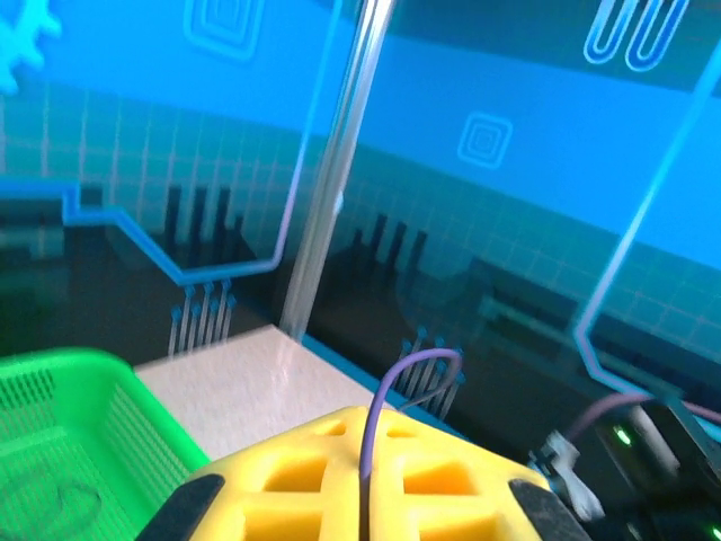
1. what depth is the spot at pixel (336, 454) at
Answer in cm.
7.0 centimetres.
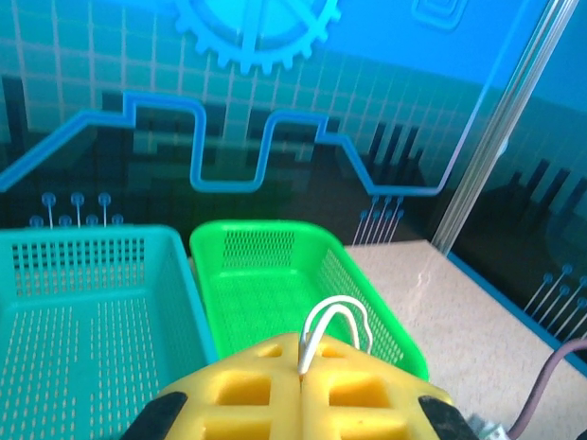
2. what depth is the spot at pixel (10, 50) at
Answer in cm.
43.9 centimetres.
